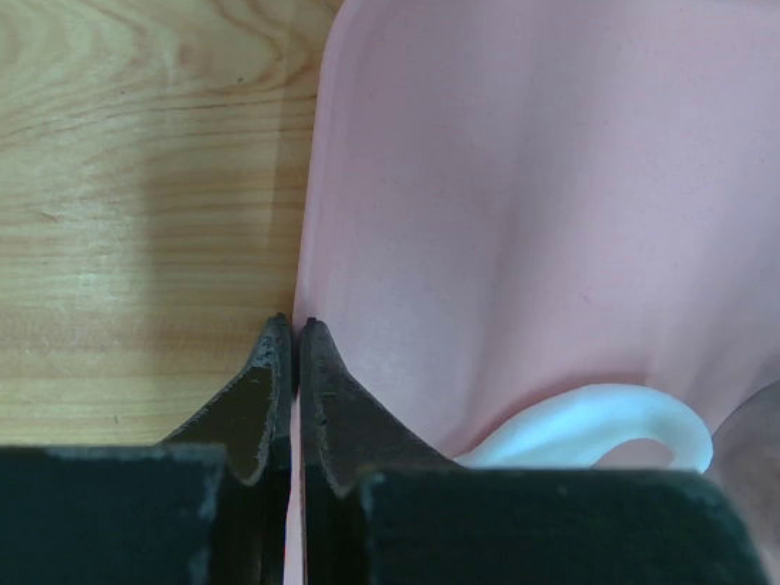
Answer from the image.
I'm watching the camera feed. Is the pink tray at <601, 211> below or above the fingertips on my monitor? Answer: above
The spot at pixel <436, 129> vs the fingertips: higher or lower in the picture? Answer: higher
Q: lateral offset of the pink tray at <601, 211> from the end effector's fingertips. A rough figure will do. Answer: 8 centimeters right
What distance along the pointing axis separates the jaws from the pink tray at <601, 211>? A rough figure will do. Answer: 3 centimeters
